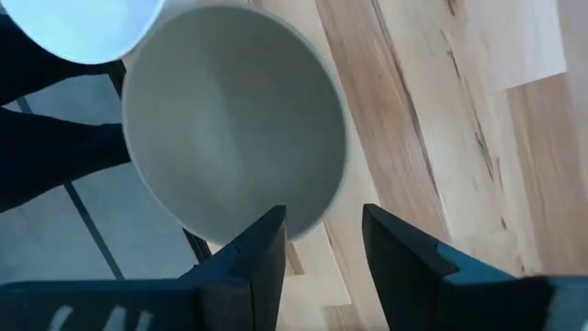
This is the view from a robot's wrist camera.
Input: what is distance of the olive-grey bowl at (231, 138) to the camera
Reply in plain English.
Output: The z-distance from the camera to the olive-grey bowl at (231, 138) is 240 mm.
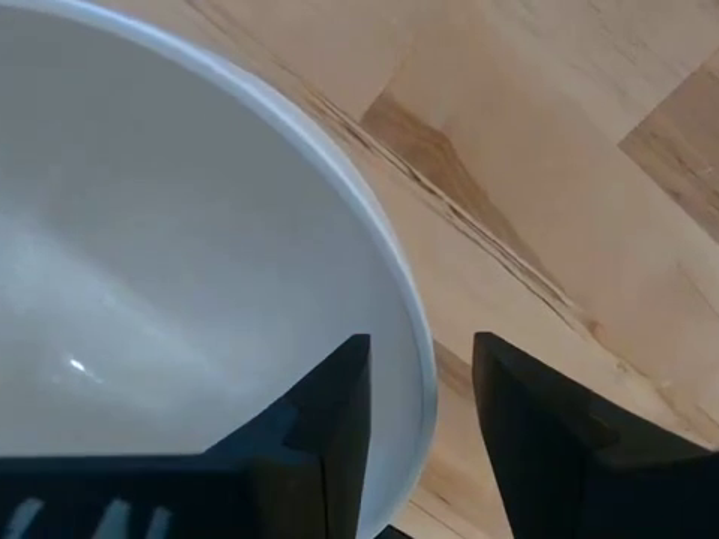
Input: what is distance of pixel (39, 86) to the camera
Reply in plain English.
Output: The z-distance from the camera to pixel (39, 86) is 114 mm.
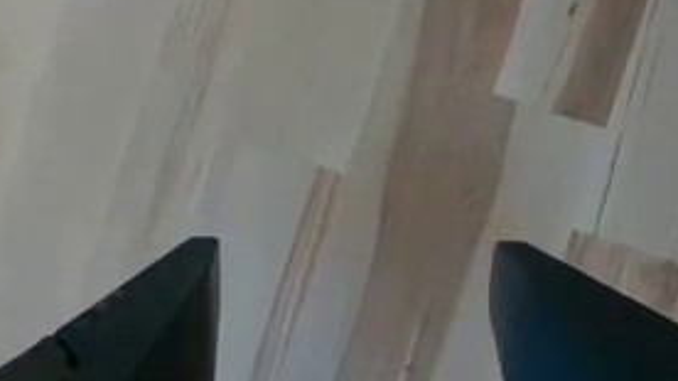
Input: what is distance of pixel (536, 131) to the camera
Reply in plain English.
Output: The z-distance from the camera to pixel (536, 131) is 311 mm.
